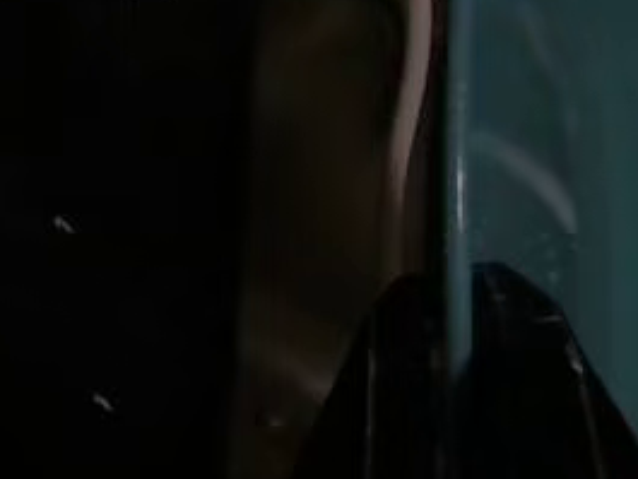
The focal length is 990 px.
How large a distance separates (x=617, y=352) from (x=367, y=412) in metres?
0.154

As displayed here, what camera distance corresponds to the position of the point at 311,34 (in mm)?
356

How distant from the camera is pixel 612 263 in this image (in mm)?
220

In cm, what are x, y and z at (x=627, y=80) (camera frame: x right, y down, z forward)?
(7.1, -3.7, 22.2)

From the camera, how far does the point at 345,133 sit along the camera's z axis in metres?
0.398

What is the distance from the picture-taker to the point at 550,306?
0.093 m

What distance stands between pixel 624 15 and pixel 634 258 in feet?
0.184

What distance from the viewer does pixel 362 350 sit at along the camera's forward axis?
0.289 feet

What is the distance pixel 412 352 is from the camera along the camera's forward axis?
0.087 meters

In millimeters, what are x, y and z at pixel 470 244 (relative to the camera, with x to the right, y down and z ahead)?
(15, 0, 96)

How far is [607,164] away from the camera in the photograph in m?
0.219

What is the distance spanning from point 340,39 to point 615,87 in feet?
0.551

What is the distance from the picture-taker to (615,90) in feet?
0.723

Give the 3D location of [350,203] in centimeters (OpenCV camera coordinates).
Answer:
(1.3, -1.5, 41.4)

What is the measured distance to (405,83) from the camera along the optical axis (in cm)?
40.3
